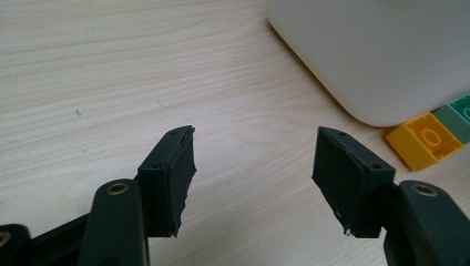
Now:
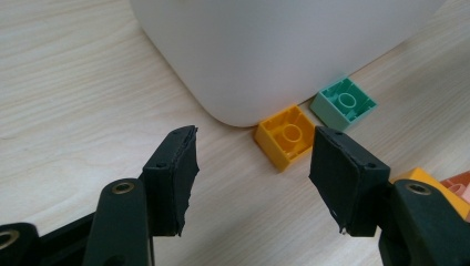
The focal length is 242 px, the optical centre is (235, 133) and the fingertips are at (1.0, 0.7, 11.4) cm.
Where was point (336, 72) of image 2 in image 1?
[460, 90]
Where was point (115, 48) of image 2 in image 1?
[246, 40]
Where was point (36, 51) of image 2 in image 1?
[177, 33]
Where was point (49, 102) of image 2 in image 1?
[198, 80]
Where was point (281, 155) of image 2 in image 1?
[426, 155]
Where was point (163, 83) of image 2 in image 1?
[295, 77]
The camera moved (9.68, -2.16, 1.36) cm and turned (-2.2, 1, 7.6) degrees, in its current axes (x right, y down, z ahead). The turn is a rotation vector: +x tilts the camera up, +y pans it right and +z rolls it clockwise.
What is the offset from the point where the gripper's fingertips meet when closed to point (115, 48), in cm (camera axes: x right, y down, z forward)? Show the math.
Match in image 1: (246, 40)
Lens distortion: small
With the camera's turn undone = (246, 40) rotated by (2.2, -1, -7.6) degrees = (229, 29)
Shift in x = 229 - 115 = 114 px
Pixels from centre = 229 - 235 = -6 px
Depth = (focal length * move right - pixels from centre * move ahead) / shift = (242 * 9.68 - (-6) * 1.36) / 114 = (2342.56 - (-8.16)) / 114 = 2350.72 / 114 = 20.6 cm
Right of the camera = (x - centre x) * depth / focal length = (115 - 235) * 20.6 / 242 = -10.2 cm
Down from the camera = (y - centre y) * depth / focal length = (48 - 133) * 20.6 / 242 = -7.2 cm
Offset = (right, down, depth) - fingertips = (-10.2, -7.2, 20.6) - (1.0, 0.7, 11.4) = (-11.2, -7.9, 9.2) cm
Between the fingers? no
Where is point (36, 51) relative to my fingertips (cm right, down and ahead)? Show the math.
Match in image 1: (177, 33)
Lens distortion: small
With the camera's turn undone = (177, 33) rotated by (2.2, -1, -7.6) degrees = (158, 31)
Shift in x = 158 - 36 = 122 px
Pixels from centre = 158 - 235 = -77 px
Depth = (focal length * move right - pixels from centre * move ahead) / shift = (242 * 9.68 - (-77) * 1.36) / 122 = (2342.56 - (-104.72)) / 122 = 2447.28 / 122 = 20.1 cm
Right of the camera ≈ -16.8 cm
Down from the camera ≈ -6.8 cm
Offset = (right, down, depth) - fingertips = (-16.8, -6.8, 20.1) - (1.0, 0.7, 11.4) = (-17.8, -7.5, 8.7) cm
Between the fingers? no
